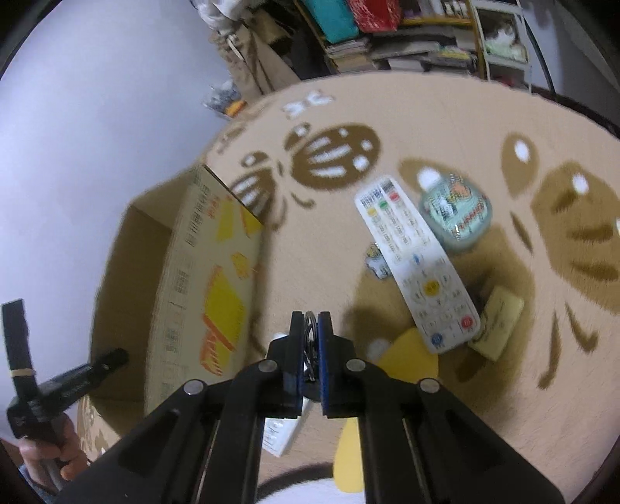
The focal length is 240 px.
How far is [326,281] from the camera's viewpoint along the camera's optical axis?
204mm

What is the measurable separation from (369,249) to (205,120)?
130.6 cm

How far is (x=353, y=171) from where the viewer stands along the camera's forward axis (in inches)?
9.34

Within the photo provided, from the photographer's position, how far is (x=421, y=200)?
17.4cm

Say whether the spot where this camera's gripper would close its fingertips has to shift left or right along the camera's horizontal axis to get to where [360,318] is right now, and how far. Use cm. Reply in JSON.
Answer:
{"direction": "right", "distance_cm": 3.9}

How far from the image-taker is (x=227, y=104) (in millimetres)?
1009

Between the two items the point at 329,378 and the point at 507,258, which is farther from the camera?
the point at 507,258

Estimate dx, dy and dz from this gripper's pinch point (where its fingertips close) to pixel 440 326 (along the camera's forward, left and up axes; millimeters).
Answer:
(7, -86, -9)

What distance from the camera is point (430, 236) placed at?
0.513ft

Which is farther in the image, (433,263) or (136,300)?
(136,300)

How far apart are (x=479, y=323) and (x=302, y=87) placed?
1.784ft

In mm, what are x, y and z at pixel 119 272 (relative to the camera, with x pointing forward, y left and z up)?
(213, 219, -17)

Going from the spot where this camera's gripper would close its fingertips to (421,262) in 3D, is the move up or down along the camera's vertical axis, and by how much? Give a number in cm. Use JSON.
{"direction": "up", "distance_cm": 3.3}

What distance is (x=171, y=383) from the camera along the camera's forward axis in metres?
0.125

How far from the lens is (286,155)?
30.1 centimetres

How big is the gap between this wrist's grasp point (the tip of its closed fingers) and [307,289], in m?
0.081

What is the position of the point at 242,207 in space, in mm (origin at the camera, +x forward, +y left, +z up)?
(236, 67, 52)

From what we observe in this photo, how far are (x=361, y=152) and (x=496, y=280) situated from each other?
0.190 metres

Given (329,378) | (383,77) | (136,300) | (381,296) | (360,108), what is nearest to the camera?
(329,378)

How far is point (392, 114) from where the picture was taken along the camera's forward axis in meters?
0.253

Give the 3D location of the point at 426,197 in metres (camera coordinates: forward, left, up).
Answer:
(0.172, -0.095, 0.049)

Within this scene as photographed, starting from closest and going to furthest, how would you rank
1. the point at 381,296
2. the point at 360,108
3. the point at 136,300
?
the point at 381,296
the point at 136,300
the point at 360,108

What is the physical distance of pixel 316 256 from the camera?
219 mm

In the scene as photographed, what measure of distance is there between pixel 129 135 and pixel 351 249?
1.262m

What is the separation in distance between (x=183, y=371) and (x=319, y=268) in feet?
0.465

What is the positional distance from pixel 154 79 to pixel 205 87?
0.999ft
